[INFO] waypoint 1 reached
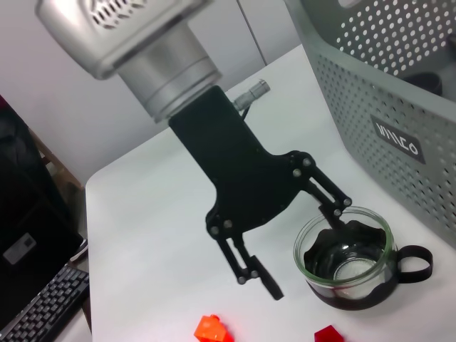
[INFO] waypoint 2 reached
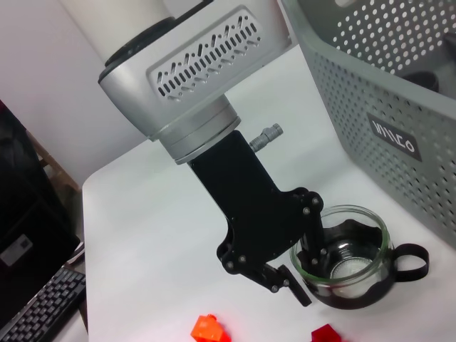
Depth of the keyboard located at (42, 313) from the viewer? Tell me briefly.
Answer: Maybe 0.796 metres.
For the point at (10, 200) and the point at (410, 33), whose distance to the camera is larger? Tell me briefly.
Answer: The point at (10, 200) is deeper.
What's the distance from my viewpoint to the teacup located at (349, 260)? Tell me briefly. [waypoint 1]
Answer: Its depth is about 0.361 metres.
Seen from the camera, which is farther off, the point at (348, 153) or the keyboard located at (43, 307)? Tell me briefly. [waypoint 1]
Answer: Looks like the keyboard located at (43, 307).
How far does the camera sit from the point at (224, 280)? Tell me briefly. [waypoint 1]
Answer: Maybe 0.413 metres.
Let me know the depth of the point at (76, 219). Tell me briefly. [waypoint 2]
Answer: Somewhere near 2.188 metres.
